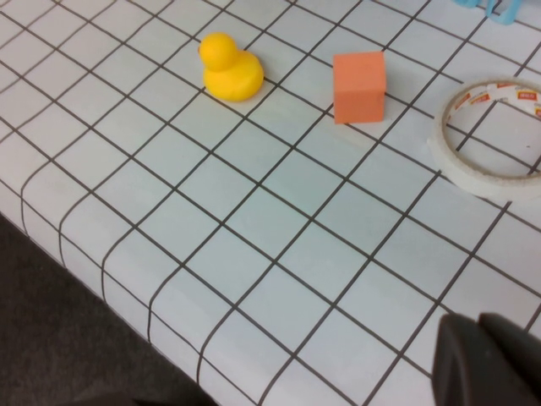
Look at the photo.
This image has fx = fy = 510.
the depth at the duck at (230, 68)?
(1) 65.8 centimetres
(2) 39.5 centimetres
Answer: 2
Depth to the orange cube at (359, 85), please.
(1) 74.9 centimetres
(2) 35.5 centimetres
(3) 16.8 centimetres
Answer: 2
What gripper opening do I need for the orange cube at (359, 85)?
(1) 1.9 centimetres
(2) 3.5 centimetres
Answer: 2
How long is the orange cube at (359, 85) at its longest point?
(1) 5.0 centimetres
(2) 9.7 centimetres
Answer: 1
